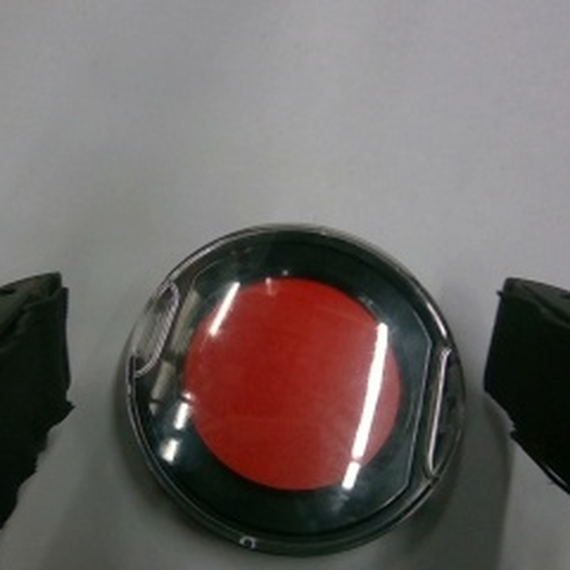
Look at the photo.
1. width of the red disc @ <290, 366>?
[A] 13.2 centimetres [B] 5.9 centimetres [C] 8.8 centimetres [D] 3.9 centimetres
D
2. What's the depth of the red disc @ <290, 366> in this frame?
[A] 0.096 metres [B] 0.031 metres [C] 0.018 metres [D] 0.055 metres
A
